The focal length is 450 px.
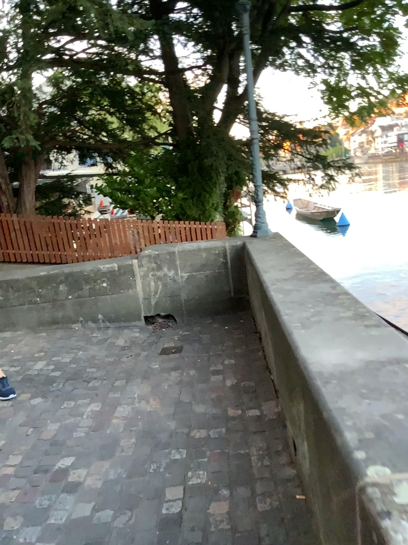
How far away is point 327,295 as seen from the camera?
8.09 ft

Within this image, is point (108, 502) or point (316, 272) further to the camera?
point (316, 272)

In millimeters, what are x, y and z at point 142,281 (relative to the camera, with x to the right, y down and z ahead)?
(-663, 158, 4945)

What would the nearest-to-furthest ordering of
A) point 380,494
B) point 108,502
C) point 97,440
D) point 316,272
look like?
point 380,494, point 108,502, point 97,440, point 316,272

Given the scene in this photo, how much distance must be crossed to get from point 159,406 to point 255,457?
886 mm

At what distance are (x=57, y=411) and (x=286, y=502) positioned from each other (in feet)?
5.71

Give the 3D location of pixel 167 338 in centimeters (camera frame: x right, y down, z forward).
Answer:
(-34, 70, 439)

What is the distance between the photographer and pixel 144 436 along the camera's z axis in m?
2.63

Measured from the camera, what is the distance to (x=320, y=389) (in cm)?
150

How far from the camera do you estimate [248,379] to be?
3.29 m

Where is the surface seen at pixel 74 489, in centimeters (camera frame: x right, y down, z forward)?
(-63, 109, 221)

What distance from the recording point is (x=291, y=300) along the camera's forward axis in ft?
8.14

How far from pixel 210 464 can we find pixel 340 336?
0.97 meters

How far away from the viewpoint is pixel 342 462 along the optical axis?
3.82 ft

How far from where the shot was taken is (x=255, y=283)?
3689mm

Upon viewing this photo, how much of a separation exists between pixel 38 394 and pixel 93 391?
419 mm

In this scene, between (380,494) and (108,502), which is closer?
(380,494)

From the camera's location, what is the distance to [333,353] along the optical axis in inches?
68.0

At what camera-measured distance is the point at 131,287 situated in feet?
16.3

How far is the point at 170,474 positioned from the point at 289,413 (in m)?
0.68

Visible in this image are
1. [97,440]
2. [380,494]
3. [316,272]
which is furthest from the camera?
[316,272]

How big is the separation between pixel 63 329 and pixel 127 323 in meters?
0.68
